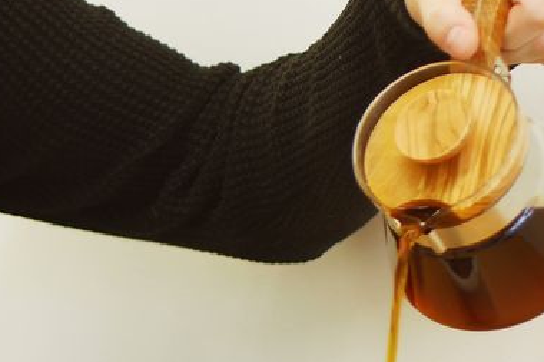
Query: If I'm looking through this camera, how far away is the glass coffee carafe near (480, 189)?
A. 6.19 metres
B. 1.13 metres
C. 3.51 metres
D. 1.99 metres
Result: B
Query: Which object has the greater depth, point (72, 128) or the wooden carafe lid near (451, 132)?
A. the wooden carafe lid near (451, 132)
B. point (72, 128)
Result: B
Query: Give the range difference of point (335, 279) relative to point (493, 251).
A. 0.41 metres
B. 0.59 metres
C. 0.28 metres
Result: A
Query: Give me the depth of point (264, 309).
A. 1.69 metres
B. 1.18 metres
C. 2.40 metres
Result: A
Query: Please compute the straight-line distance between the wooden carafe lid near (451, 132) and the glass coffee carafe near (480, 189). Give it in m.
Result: 0.03 metres
